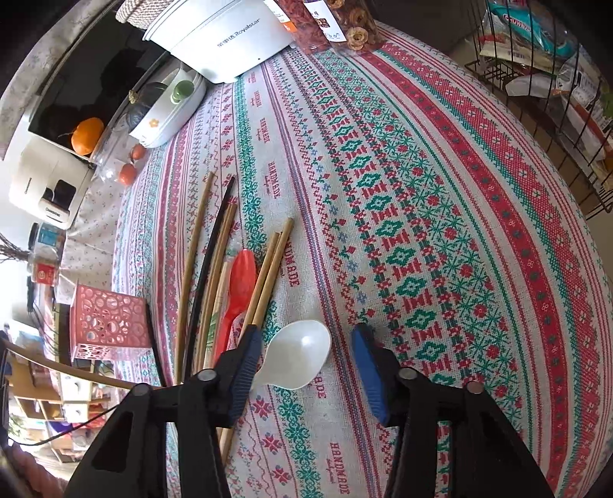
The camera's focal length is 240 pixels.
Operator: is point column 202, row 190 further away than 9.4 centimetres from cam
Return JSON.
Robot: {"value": true}
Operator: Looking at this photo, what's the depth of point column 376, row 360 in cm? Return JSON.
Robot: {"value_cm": 8.6}
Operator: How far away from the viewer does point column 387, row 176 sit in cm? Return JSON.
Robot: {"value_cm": 13.2}
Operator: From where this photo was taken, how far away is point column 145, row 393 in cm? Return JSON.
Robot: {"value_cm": 6.0}
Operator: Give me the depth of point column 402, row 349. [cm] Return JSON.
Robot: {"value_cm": 11.0}
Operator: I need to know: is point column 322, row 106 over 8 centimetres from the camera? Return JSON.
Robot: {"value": true}
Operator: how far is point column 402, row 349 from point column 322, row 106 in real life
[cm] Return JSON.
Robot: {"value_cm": 20.0}
